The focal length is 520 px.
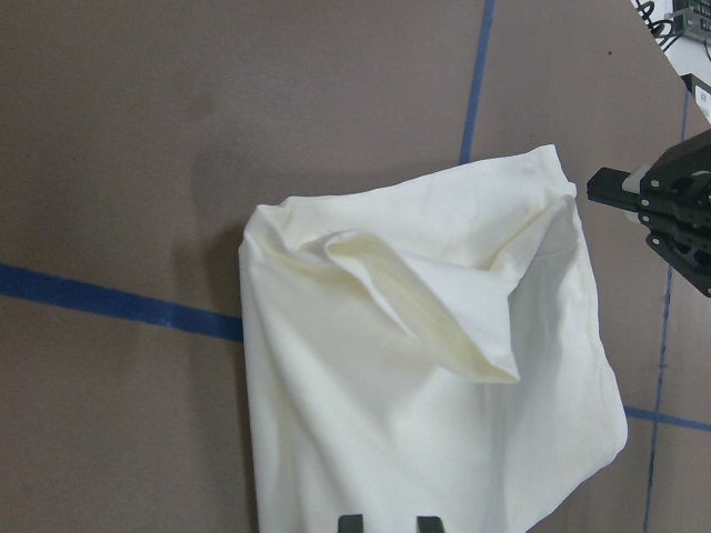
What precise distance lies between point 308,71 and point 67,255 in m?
0.142

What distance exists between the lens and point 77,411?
0.184 m

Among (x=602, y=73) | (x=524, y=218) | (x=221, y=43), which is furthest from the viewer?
(x=602, y=73)

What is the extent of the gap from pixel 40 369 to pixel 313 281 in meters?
0.114

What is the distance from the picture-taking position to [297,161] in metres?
0.250

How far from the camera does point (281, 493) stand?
0.237 metres

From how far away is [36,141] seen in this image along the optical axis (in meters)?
0.178

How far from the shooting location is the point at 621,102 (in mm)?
510

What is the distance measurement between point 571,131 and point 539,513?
0.306 m

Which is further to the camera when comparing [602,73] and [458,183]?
[602,73]

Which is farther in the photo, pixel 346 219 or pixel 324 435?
pixel 346 219

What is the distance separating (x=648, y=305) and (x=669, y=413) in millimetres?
141

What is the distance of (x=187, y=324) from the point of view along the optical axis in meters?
0.212

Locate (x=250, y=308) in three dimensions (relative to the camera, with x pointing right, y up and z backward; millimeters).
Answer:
(-46, -17, -227)

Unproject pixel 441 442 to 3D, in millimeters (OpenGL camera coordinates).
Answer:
(51, -103, -308)

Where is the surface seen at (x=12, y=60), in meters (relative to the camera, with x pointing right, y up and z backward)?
(-0.116, 0.071, -0.173)

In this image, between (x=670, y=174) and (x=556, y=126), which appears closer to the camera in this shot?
(x=670, y=174)

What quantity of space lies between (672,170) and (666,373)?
361 millimetres

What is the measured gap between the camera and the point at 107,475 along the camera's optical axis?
19.1 cm

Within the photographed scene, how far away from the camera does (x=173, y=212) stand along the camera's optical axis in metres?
0.209

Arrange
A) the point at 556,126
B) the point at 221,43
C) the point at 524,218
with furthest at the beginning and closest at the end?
the point at 556,126, the point at 524,218, the point at 221,43

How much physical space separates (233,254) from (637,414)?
48.0 centimetres

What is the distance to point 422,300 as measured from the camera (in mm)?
251
